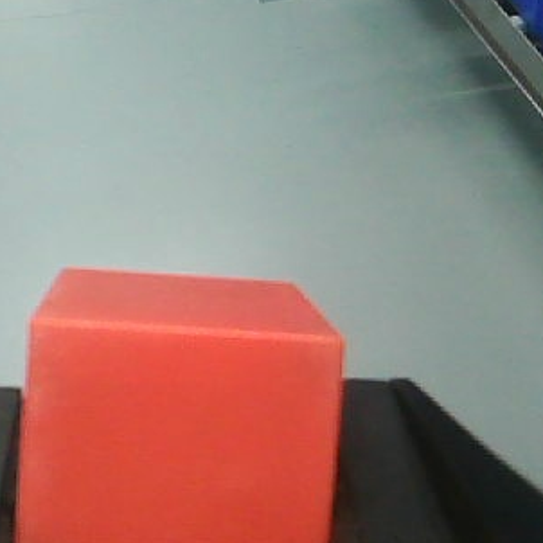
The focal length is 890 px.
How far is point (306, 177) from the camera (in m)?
1.344
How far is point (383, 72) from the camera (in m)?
1.408
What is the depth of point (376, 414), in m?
0.103
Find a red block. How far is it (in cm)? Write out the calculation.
Pixel: (186, 394)
Edge pixels: (23, 443), (335, 462)
Size in the image = √((335 - 23)² + (462 - 443)²) = 313 px
Actual size ≈ 3.1 cm
Distance from the camera = focal length · actual size / size in the image = 890 · 3.1 / 313 = 8.8 cm
